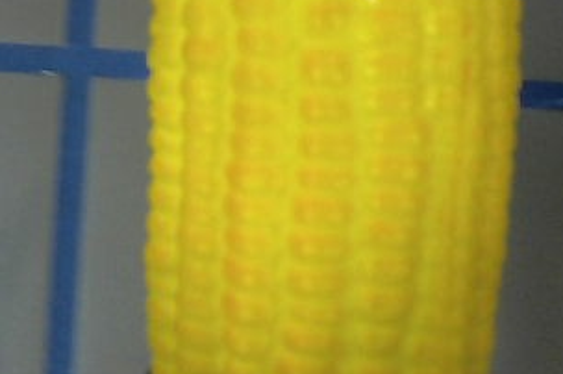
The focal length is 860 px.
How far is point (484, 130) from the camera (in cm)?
10.3
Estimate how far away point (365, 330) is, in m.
0.100
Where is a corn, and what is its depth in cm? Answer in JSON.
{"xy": [336, 32], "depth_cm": 10.0}
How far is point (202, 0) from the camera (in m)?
0.107
